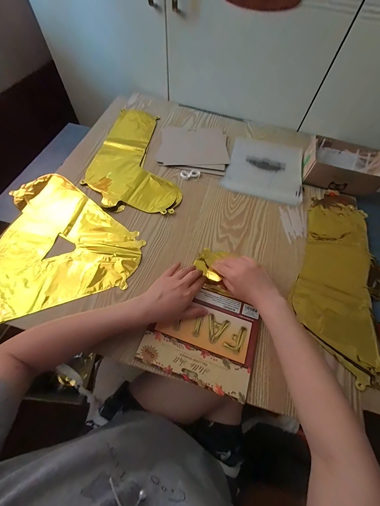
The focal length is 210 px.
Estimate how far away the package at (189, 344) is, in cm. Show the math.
Opposite edges: (144, 333), (251, 374)
Real span ≈ 20.9 cm
Apparent span = √((251 − 144)² + (374 − 333)²) = 115 px
Distance = focal length × real span / apparent span = 210 × 20.9 / 115 = 38.2 cm
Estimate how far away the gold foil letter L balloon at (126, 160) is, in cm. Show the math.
Opposite edges: (133, 109), (134, 208)
Real span ≈ 27.9 cm
Apparent span = √((134 − 133)² + (208 − 109)²) = 99 px
Distance = focal length × real span / apparent span = 210 × 27.9 / 99 = 59.2 cm
